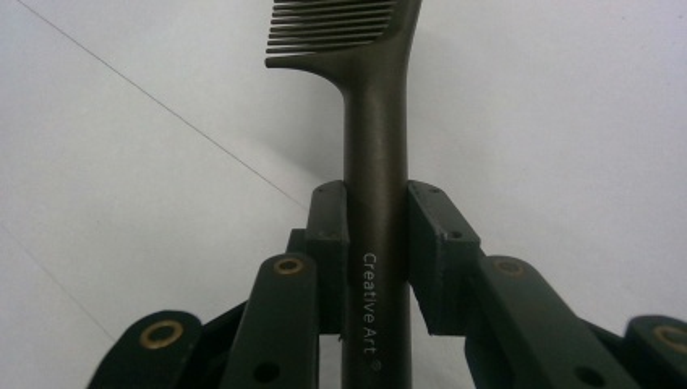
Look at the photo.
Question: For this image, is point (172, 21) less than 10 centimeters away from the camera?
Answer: No.

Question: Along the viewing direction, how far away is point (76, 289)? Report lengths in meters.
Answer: Roughly 0.155 meters.

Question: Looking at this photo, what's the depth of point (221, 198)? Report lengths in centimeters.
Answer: About 16.4 centimeters.

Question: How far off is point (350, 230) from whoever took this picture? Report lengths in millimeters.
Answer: The camera is 89 millimeters from point (350, 230).

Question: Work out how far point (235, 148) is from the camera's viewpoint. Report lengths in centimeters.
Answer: It's roughly 17.1 centimeters from the lens.

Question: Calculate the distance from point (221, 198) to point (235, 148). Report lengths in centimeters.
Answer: Approximately 2.6 centimeters.

